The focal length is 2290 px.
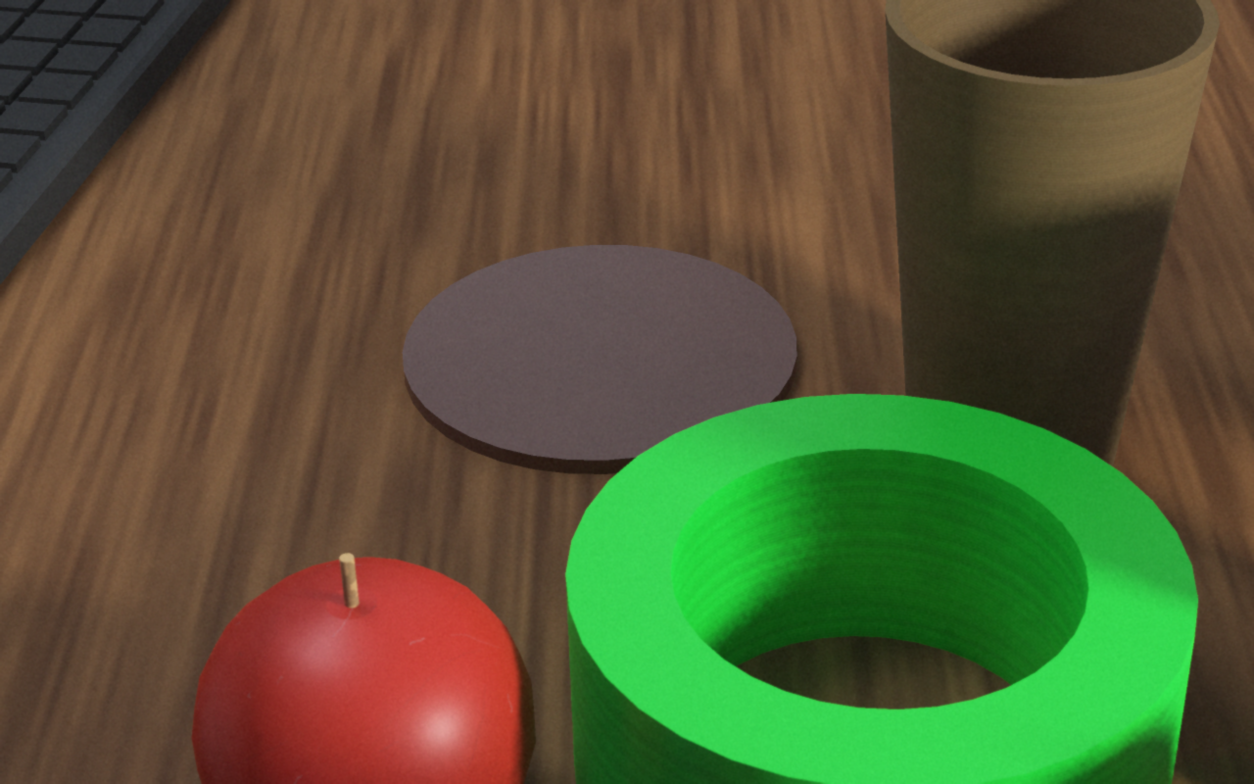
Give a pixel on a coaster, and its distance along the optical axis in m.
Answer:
(594,355), 0.561 m

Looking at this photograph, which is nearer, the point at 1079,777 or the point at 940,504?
the point at 1079,777

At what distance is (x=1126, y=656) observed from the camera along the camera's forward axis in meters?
0.398

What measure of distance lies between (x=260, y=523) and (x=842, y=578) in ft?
0.441

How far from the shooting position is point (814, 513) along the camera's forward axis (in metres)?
0.458

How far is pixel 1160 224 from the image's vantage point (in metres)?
0.476

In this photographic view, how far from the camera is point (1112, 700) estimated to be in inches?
15.29

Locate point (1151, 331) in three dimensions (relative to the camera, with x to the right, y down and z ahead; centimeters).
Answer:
(13.1, -1.5, 57.2)

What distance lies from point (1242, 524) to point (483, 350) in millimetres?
185

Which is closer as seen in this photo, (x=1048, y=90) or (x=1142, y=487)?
(x=1048, y=90)

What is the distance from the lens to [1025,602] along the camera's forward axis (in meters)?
0.450

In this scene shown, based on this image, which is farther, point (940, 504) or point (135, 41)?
point (135, 41)

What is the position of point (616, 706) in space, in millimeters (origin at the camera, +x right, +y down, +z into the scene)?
(-2, 54, 396)

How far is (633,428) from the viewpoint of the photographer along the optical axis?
534 millimetres

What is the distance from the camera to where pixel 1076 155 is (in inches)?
17.79

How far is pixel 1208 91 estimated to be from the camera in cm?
68.0

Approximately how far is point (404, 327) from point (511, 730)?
19.7 cm

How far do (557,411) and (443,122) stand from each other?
0.527 ft
